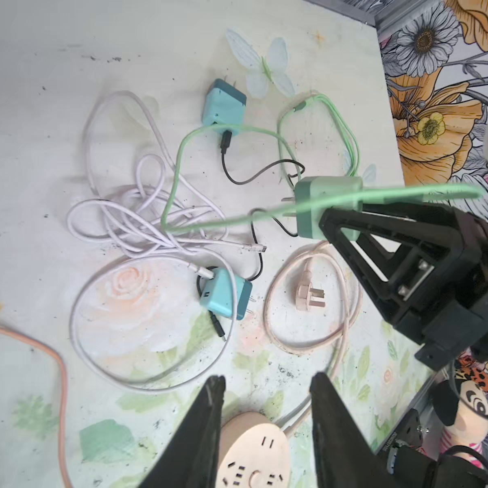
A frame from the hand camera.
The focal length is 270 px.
When rendering a z-buffer whose values increase with distance from the camera, which has the larger value, the teal adapter at (225, 100) or the green adapter at (314, 187)? The teal adapter.
If the teal adapter at (225, 100) were picked up and set down right beside the green adapter at (314, 187), would it have moved mostly away from the camera or toward the camera? Toward the camera.
To bring the teal adapter at (225, 100) horizontally closer to the green adapter at (314, 187), is moving it rightward in the image the wrong way? No.
